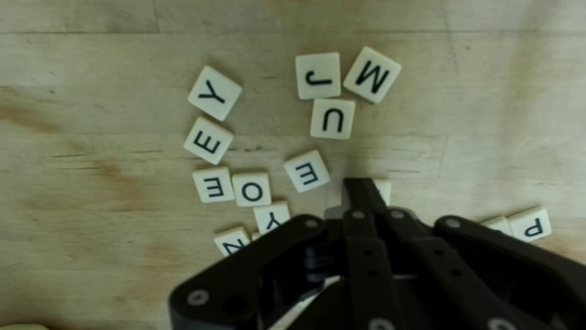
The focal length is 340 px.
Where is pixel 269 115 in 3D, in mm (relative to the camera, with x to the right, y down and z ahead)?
(-12, -24, 158)

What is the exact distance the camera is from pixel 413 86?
0.149m

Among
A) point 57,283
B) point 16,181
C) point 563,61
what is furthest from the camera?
point 57,283

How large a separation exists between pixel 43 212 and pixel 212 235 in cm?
9.6

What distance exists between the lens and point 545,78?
145 mm

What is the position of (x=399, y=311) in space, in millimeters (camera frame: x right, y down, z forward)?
(22, 31, 73)

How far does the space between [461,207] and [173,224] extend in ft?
0.520

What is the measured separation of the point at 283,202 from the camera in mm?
178

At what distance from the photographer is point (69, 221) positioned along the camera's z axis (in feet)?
0.634

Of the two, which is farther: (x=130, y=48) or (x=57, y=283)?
(x=57, y=283)

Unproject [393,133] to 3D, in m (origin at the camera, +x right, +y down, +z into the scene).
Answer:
(0.047, -0.016, 0.160)

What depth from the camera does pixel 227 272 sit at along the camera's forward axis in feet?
0.310

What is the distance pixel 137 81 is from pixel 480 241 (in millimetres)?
153

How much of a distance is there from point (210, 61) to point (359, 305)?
4.64 inches

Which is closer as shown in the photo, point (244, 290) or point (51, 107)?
point (244, 290)

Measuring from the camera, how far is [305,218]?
0.120 meters

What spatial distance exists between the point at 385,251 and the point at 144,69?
12.7 centimetres

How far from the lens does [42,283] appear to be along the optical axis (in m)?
0.219

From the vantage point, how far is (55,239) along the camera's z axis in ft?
0.657

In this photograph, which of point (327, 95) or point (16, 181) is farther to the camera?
point (16, 181)

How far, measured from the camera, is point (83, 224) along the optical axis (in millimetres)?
194

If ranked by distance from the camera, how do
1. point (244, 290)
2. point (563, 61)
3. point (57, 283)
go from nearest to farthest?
point (244, 290)
point (563, 61)
point (57, 283)

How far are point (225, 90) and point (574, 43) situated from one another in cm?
14.7
